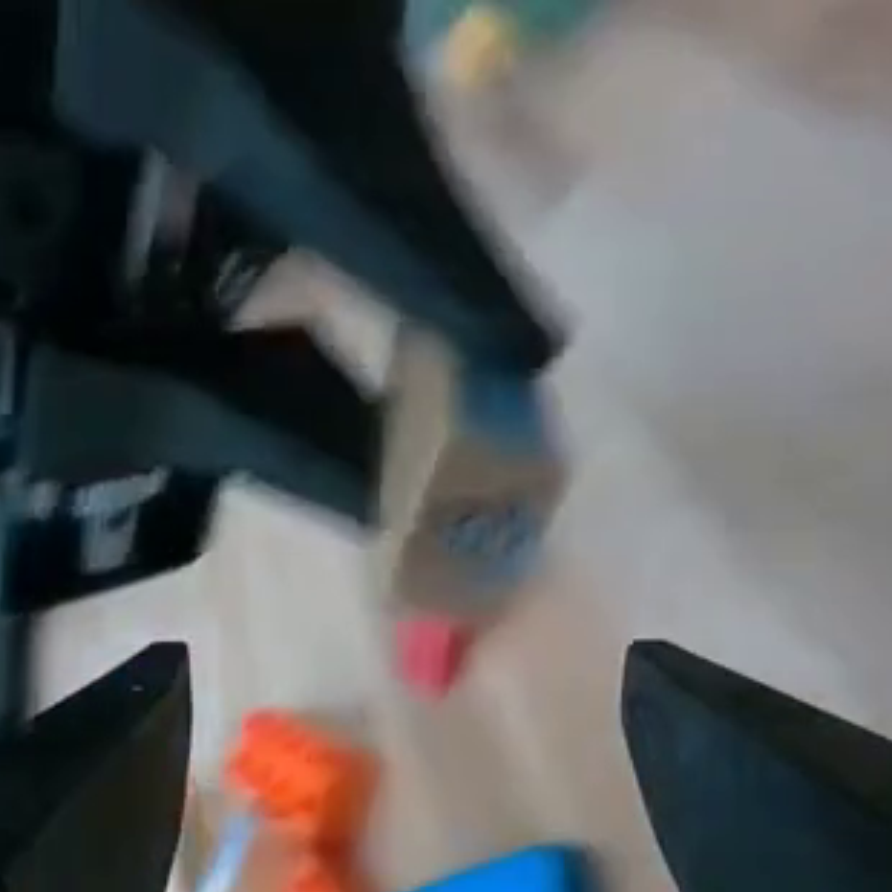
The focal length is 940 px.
Operator: Which vertical edge of the picture, left or right, is nearest to the orange block at x=300, y=772?
Robot: left
Operator: Between saying the orange block at x=300, y=772 is on the photo's right and saying it is on the photo's left, which is the mistake, the first or the second?
Robot: the first
